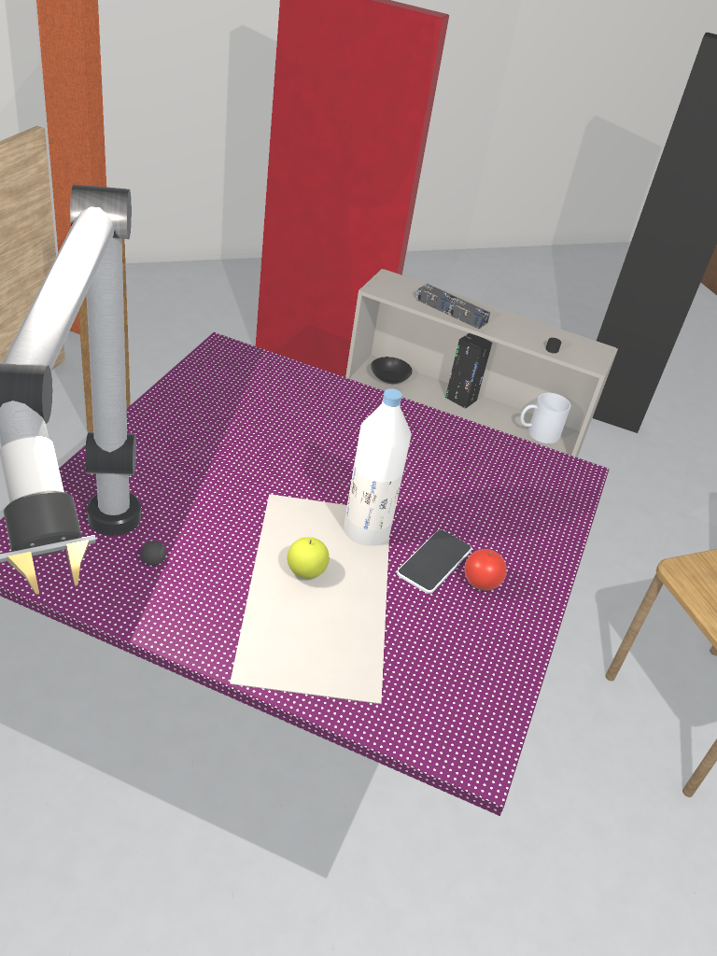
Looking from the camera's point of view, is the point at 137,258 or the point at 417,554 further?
the point at 137,258

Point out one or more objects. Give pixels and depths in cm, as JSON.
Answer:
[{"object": "ball", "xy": [153, 553], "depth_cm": 152.8}]

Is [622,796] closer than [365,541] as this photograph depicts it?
No

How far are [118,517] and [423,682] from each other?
603 millimetres

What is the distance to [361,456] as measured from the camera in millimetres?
1551

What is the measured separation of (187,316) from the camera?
3814 mm

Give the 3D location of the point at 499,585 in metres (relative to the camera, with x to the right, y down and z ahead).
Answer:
(0.249, 0.191, 1.597)

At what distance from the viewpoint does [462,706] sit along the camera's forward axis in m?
1.417

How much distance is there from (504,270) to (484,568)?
10.678 ft

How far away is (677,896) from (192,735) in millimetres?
1231

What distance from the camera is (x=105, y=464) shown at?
150.2 cm

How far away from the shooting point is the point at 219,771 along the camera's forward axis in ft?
7.282

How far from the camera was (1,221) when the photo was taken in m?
2.845

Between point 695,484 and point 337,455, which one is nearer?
point 337,455

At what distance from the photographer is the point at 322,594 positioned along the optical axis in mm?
1555

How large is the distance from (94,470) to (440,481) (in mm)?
691

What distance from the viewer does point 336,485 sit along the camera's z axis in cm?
178.4

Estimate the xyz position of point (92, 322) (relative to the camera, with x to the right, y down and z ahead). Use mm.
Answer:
(-402, -235, 1366)
